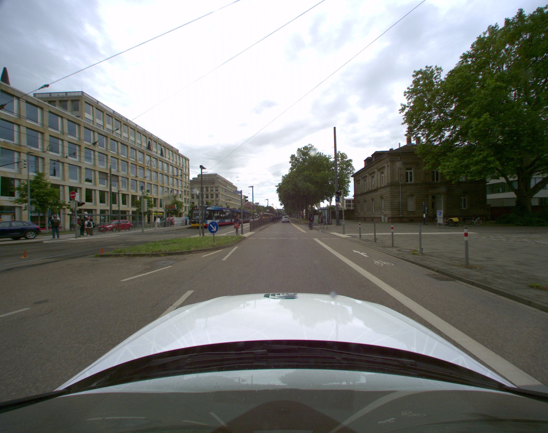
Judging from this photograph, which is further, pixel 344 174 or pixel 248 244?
pixel 344 174

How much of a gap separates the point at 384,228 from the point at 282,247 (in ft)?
49.9

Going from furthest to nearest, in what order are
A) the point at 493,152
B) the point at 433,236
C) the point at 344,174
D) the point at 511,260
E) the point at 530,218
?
the point at 344,174 → the point at 530,218 → the point at 493,152 → the point at 433,236 → the point at 511,260

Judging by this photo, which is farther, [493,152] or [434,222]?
[434,222]

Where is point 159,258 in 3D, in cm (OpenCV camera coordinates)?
(-445, 159, 772)

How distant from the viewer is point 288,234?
16.4 meters

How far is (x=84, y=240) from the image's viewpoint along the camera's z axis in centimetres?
1608

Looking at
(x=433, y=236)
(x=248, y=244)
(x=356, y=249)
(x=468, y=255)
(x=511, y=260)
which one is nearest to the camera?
(x=511, y=260)

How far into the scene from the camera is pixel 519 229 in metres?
17.4

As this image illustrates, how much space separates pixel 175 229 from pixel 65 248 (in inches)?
590

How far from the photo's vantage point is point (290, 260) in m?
6.98

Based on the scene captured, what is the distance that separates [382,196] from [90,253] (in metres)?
33.5

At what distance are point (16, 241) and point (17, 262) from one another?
13825 millimetres

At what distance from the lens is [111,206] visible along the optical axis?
3682cm

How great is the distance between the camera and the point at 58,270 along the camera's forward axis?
6170 millimetres

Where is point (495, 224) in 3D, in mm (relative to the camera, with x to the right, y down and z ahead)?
(23747, 999, 22413)

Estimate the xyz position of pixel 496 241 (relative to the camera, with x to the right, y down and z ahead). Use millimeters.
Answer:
(10333, 1235, 9697)

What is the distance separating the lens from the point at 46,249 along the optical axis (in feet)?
36.4

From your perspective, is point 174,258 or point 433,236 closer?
point 174,258

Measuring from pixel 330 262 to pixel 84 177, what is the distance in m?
48.4

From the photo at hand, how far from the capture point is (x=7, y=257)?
29.0 ft

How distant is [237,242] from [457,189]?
106ft

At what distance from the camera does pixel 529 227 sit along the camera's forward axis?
18.5 metres
